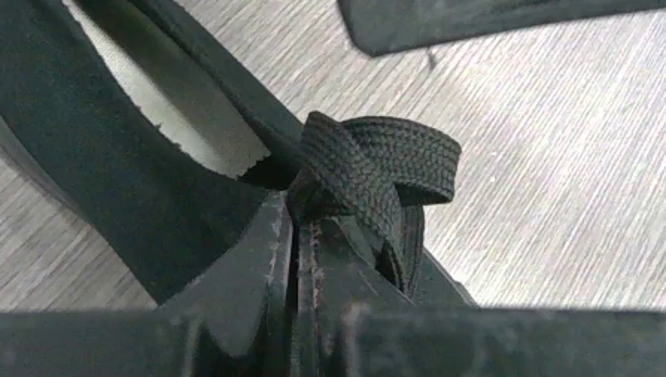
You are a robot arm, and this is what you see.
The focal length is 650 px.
Tell me if the point at column 394, row 164 is beyond 3in from the camera.
a: No
b: Yes
=> b
Tell me if the point at column 577, row 36 is beyond 19in from the camera.
a: Yes
b: No
=> b
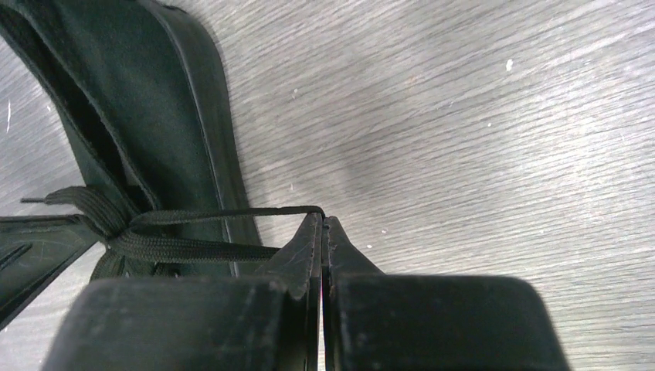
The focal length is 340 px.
Tell me if the point at column 357, row 136 is beyond 10in from the camera.
a: No
b: Yes
=> a
Tell me if the point at column 102, row 115 is beyond 10in from the camera.
a: Yes
b: No
=> b
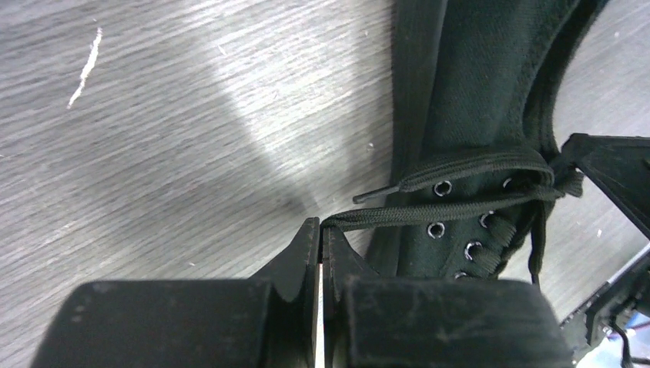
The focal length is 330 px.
Tell me if the point at column 537, row 204 is beyond 10in from the camera.
a: Yes
b: No
=> b
Tell me if the point at column 474, row 27 is beyond 6.5in from the camera.
a: No
b: Yes
=> a
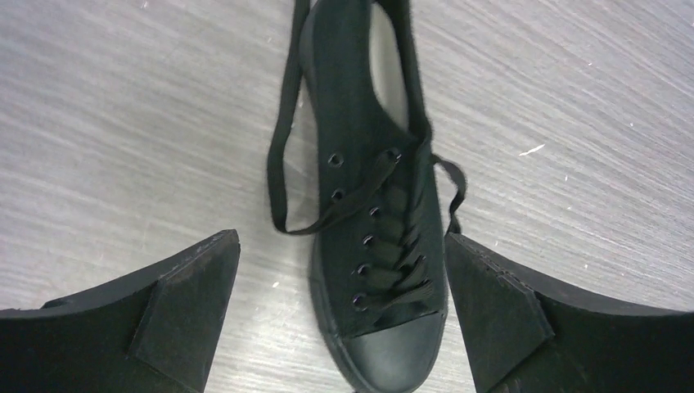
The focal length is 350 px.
Tell me if the point at column 138, row 312 is beyond 6.4in from the camera.
a: No
b: Yes
=> a
Tell me if the point at column 650, row 42 is beyond 9in from the camera.
a: Yes
b: No
=> a
